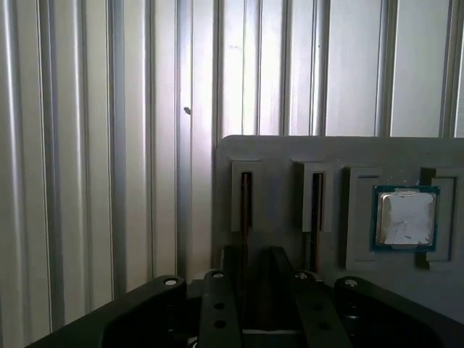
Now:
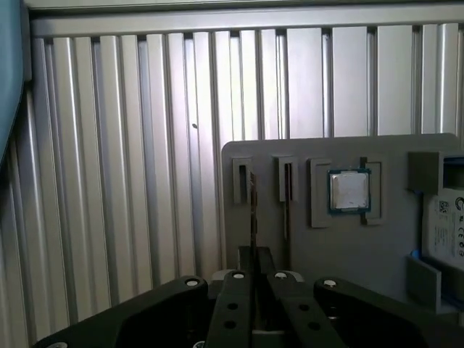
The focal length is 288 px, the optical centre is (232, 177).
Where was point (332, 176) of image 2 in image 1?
[381, 195]
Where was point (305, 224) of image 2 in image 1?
[336, 262]
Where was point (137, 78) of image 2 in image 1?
[107, 35]
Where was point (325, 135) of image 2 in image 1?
[377, 134]
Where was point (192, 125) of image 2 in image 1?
[184, 109]
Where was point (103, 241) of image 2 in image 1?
[50, 261]
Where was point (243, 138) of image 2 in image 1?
[256, 130]
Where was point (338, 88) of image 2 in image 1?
[398, 65]
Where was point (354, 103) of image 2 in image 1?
[420, 89]
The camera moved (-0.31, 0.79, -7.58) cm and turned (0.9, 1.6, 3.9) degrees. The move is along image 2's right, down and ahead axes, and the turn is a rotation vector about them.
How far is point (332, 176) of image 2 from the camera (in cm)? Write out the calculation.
Same point in image 1: (381, 195)
Lens distortion: small
Corrected for the turn = (381, 195) rotated by (-0.9, -1.6, -3.9) degrees = (372, 189)
Parallax in x = 372 - 332 = 40 px
Pixels from centre = 372 - 232 = 140 px
Depth = (focal length · move right - pixels from centre · move ahead) / parallax = (288 · (-0.31) - 140 · (-7.58)) / 40 = (-89.28 - (-1061.2)) / 40 = 971.92 / 40 = 24.3 cm
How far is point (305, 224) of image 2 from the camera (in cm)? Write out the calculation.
Same point in image 1: (336, 262)
Lens distortion: small
Corrected for the turn = (336, 262) rotated by (-0.9, -1.6, -3.9) degrees = (333, 259)
Parallax in y = 259 - 224 = 35 px
Pixels from centre = 259 - 177 = 82 px
Depth = (focal length · move down - pixels from centre · move ahead) / parallax = (288 · 0.79 - 82 · (-7.58)) / 35 = (227.52 - (-621.56)) / 35 = 849.08 / 35 = 24.3 cm
